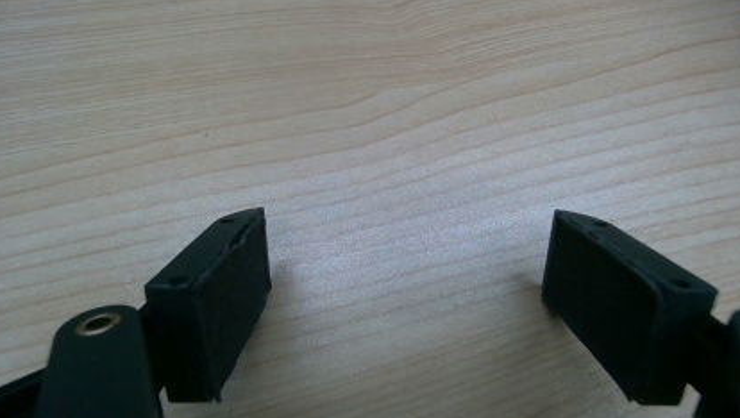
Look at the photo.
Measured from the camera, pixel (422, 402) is 0.091m away.
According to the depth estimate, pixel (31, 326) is 0.099m from the camera.
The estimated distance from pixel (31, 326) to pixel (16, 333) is 0.003m.
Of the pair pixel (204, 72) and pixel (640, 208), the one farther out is pixel (204, 72).
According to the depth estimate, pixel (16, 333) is 0.098m from the camera.
